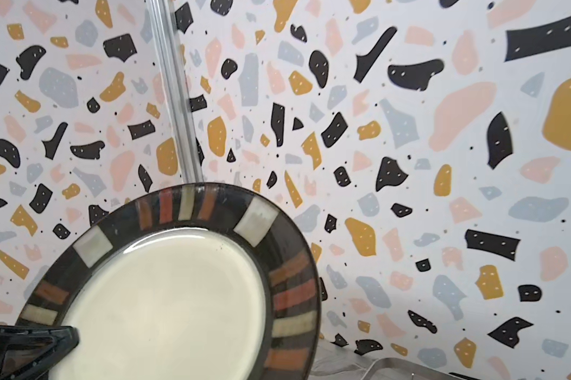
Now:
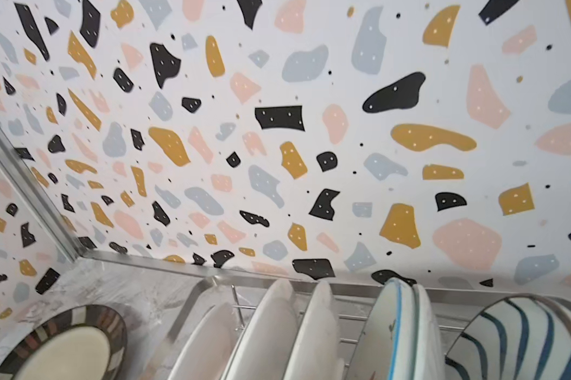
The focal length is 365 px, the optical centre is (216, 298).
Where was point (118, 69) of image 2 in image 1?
[342, 167]
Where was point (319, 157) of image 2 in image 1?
[522, 288]
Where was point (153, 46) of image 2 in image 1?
[386, 159]
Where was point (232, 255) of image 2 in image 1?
[379, 347]
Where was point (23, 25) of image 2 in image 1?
[272, 118]
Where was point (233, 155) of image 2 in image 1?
[425, 261]
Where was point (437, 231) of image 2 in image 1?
out of view
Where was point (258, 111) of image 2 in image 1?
[469, 233]
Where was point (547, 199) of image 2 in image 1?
out of view
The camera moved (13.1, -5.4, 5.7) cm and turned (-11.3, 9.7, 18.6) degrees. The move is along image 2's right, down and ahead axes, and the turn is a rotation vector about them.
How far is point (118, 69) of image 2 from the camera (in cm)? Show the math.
Same point in image 1: (342, 167)
Lens distortion: small, but non-square pixels can throw off triangulation
Depth ≈ 43.4 cm
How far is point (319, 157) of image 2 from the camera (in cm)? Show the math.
Same point in image 1: (522, 288)
Lens distortion: small, but non-square pixels can throw off triangulation
Depth ≈ 38.6 cm
